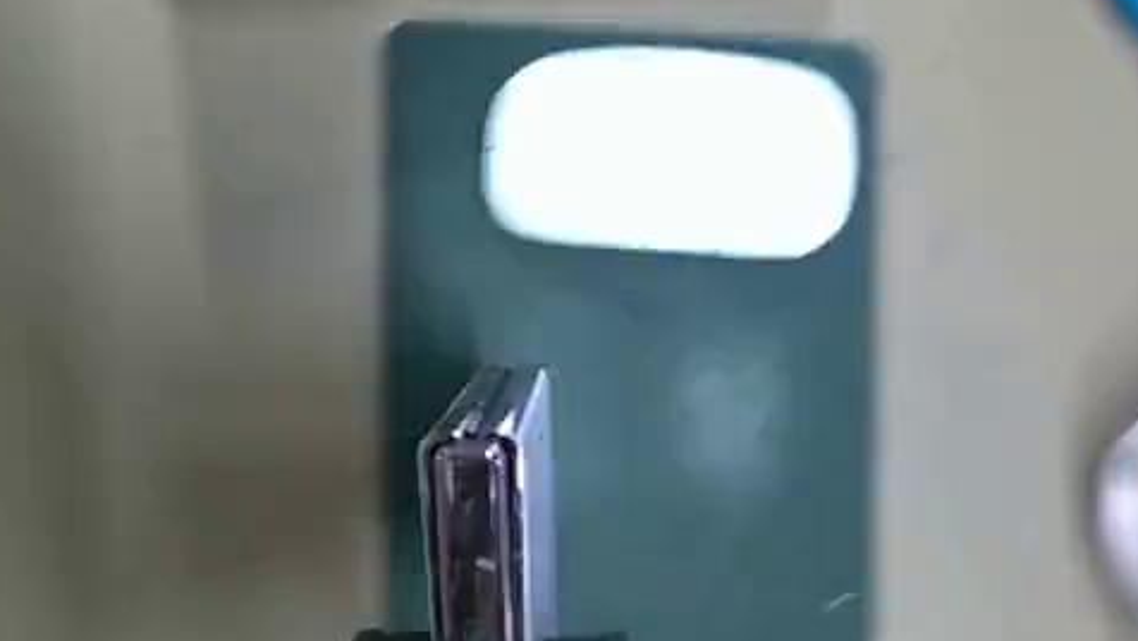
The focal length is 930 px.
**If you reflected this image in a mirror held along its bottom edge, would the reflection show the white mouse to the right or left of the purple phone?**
Right.

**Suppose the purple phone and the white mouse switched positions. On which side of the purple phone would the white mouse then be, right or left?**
Left.

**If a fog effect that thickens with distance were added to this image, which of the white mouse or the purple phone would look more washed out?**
The white mouse.

